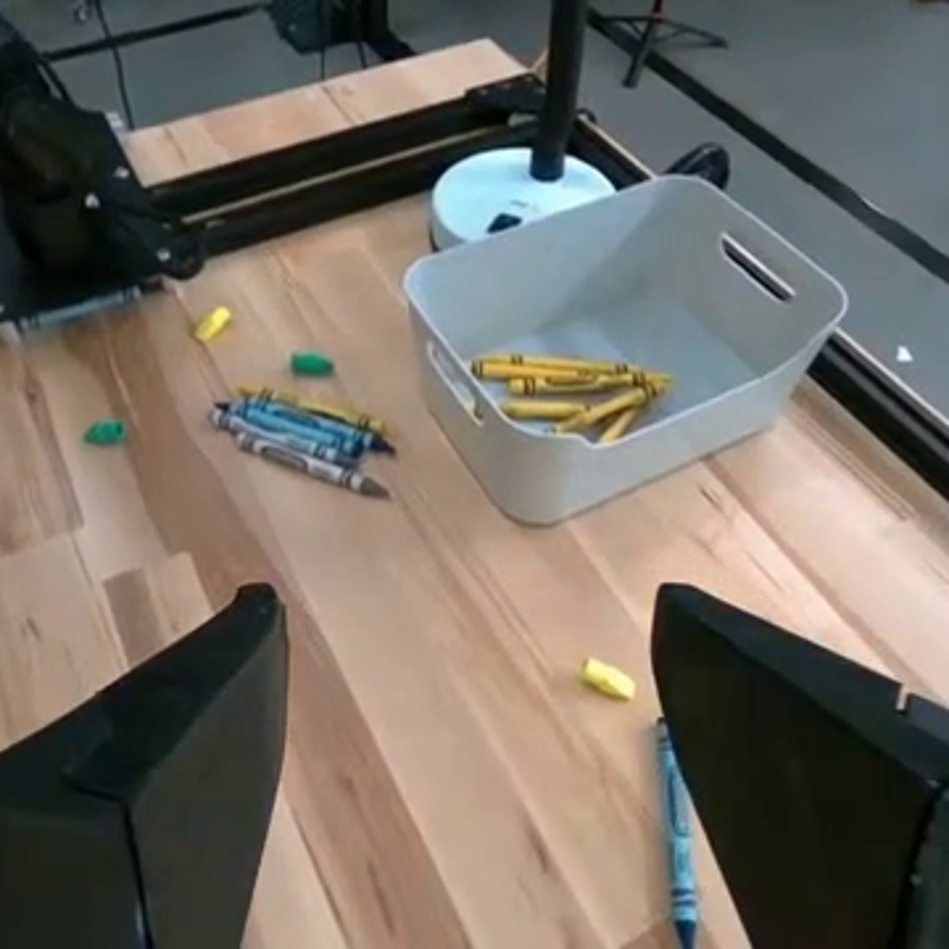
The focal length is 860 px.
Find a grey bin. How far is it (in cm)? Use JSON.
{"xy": [655, 280], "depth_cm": 52.4}
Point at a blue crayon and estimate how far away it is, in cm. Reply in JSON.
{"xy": [678, 884], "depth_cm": 33.0}
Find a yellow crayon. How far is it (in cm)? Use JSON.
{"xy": [267, 394], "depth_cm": 49.5}
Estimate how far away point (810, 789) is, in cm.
7.2
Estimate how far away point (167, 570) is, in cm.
42.9
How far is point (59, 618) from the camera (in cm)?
41.3
